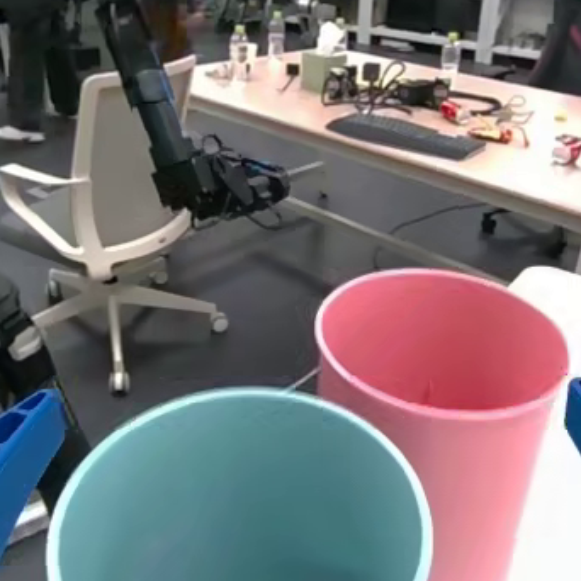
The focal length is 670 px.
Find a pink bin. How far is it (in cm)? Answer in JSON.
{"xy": [471, 388], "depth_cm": 51.2}
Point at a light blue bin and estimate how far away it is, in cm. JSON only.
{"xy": [157, 564], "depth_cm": 36.3}
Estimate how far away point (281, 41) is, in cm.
280.1
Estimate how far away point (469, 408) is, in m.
0.52
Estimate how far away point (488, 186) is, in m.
1.60
